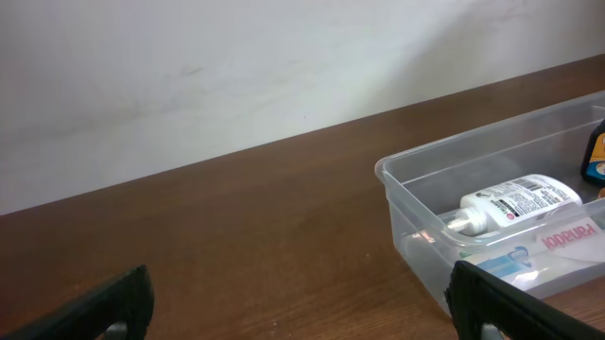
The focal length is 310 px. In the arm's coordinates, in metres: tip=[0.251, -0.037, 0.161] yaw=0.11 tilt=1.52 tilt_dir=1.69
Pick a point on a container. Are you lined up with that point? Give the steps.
Container: at (532, 143)
Where the gripper would land if it went straight down: below the picture
Offset right in the picture ≈ 0.242 m
Offset up in the picture ≈ 0.251 m
Picture right, in the arm's axes = (cos(yaw), sin(yaw)) = (cos(0.11), sin(0.11)) = (0.994, 0.110)
Picture up, in the arm's axes = (-sin(yaw), cos(yaw)) = (-0.110, 0.994)
Move = offset right * picture right + offset up * picture up = 0.242 * (0.994, 0.110) + 0.251 * (-0.110, 0.994) = (0.213, 0.276) m
New position = tip + move = (0.251, -0.037) + (0.213, 0.276) = (0.464, 0.239) m
Length of the move = sqrt(0.213^2 + 0.276^2) = 0.349 m
Lined up (within 0.02 m)? 0.349 >= 0.02, so no
